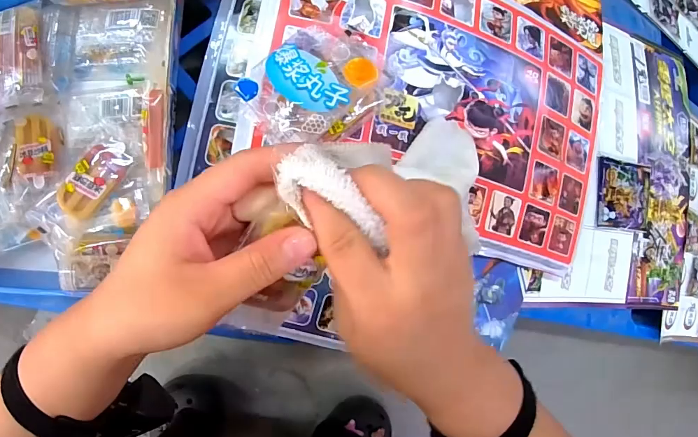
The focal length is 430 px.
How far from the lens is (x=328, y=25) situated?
31.7 cm

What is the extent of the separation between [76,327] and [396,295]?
0.500 feet

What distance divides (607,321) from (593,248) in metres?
0.105

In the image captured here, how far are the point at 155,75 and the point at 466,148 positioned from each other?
25.2 centimetres

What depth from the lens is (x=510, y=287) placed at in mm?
420

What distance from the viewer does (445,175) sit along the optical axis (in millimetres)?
337

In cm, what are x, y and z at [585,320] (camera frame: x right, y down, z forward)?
(30.2, 10.8, 46.8)

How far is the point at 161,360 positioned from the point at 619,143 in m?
0.639

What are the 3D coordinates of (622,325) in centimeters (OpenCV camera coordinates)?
(37.8, 11.7, 48.3)

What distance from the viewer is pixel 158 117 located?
0.979 ft

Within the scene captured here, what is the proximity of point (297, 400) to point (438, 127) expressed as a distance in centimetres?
40.9

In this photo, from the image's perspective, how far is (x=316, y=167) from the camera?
17.5cm

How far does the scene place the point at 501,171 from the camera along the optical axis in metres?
0.370

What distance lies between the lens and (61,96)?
0.315 m

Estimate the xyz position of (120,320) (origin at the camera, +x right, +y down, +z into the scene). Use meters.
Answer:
(-0.101, 0.044, 0.168)

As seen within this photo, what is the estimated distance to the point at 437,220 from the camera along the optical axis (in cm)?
17.8

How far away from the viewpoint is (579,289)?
45.5cm
